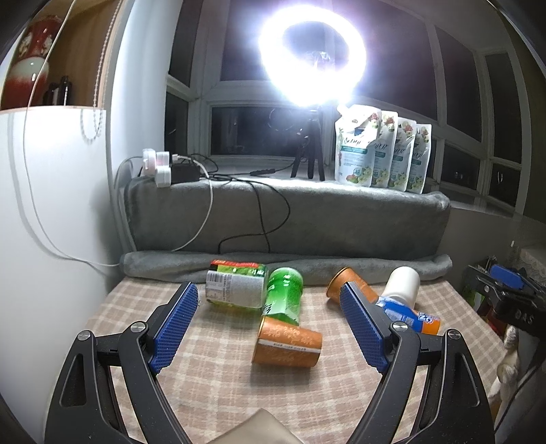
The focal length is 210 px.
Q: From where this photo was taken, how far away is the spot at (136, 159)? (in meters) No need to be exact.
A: 0.48
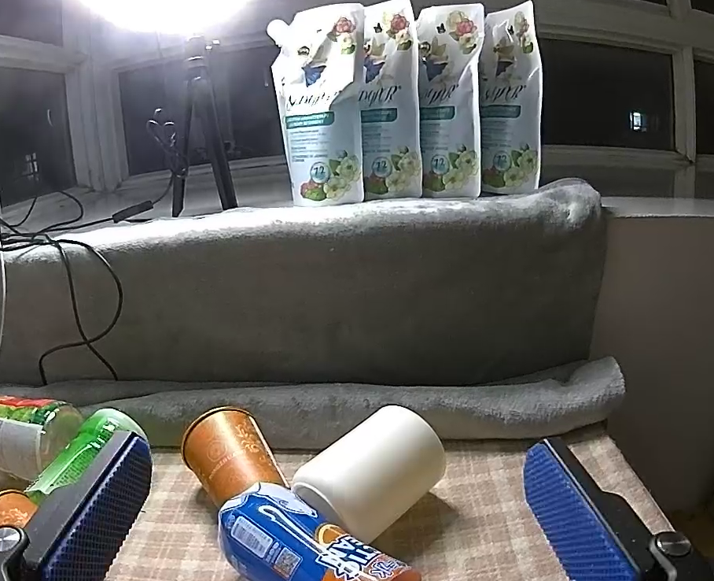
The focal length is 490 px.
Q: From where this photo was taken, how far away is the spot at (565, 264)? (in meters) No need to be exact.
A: 0.41
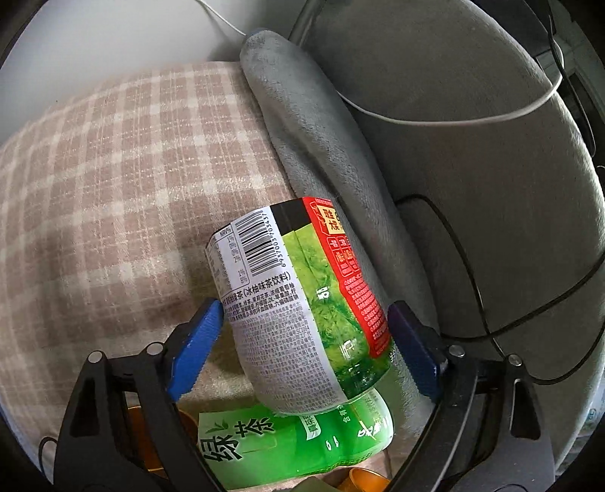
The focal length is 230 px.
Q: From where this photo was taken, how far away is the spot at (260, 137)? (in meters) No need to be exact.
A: 0.18
